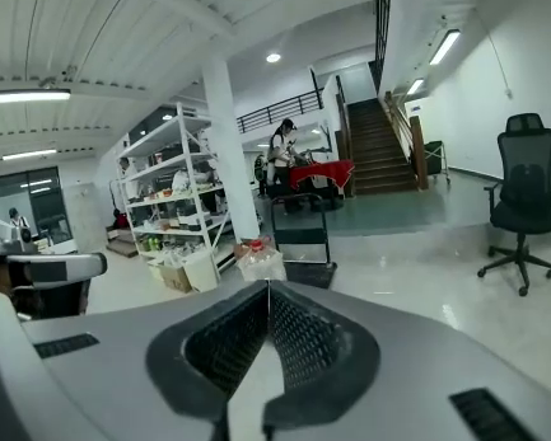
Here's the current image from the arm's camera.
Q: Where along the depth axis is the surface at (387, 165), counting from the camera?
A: Roughly 364.7cm
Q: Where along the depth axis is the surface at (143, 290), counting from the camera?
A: Roughly 211.7cm
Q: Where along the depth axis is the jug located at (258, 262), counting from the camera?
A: Roughly 118.4cm
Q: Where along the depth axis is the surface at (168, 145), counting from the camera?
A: Roughly 258.3cm
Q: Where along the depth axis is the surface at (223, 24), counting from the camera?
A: Roughly 136.7cm
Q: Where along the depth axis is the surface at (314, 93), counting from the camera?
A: Roughly 668.7cm
